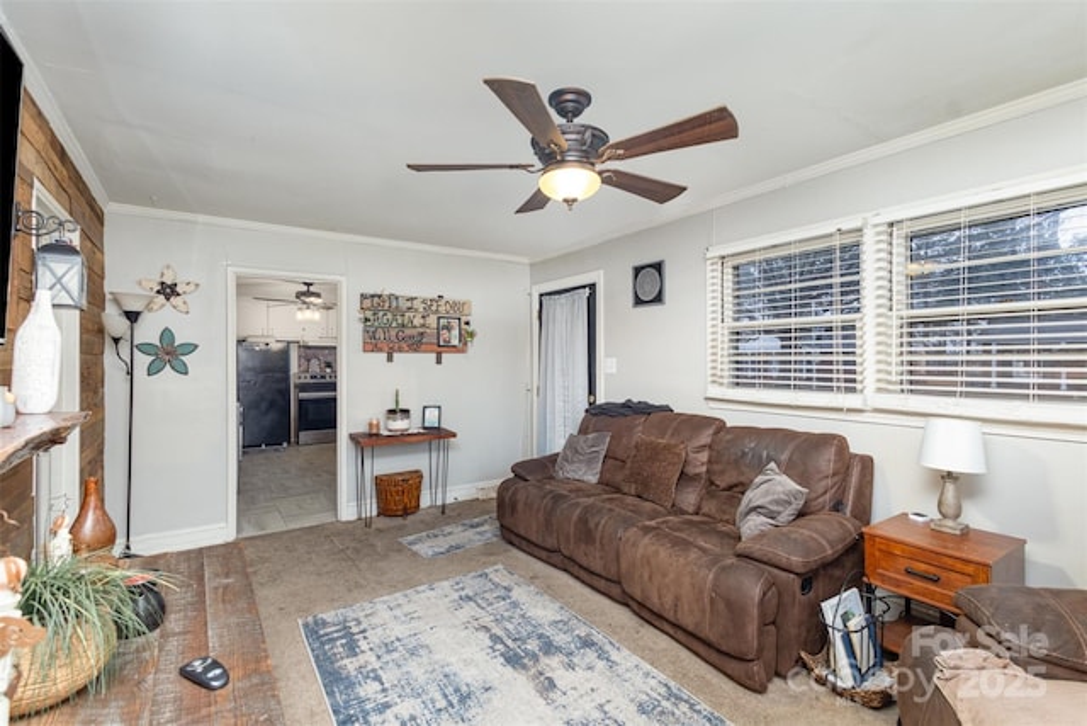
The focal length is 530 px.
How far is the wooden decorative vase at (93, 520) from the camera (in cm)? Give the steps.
Opposite edges: (84, 480), (99, 552)
Real size ~ 20.8 cm
Size in pixels = sqrt((99 - 84)**2 + (552 - 480)**2) = 74 px
Distance from the camera = focal length * real size / size in pixels = 530 * 20.8 / 74 = 149.0 cm
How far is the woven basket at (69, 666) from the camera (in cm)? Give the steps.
Opposite edges: (10, 699), (115, 629)
Real size ~ 24.7 cm
Size in pixels = sqrt((115 - 10)**2 + (699 - 629)**2) = 126 px
Distance from the camera = focal length * real size / size in pixels = 530 * 24.7 / 126 = 103.9 cm
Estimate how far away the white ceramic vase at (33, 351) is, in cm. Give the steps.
Opposite edges: (42, 289), (33, 414)
Real size ~ 33.9 cm
Size in pixels = sqrt((42 - 33)**2 + (414 - 289)**2) = 125 px
Distance from the camera = focal length * real size / size in pixels = 530 * 33.9 / 125 = 143.7 cm
